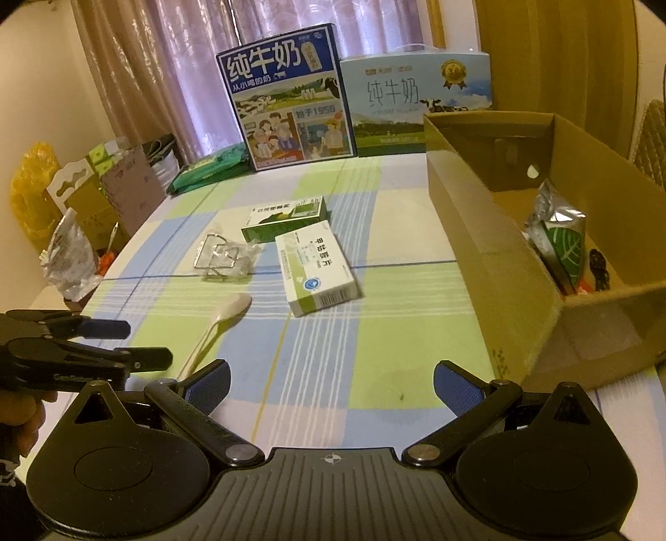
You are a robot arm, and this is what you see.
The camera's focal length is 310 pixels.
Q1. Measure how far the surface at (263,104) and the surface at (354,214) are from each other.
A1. 309 mm.

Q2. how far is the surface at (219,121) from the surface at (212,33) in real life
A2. 502 mm.

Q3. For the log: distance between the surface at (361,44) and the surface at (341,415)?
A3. 1482 mm.

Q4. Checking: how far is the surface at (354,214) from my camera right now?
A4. 441 mm.

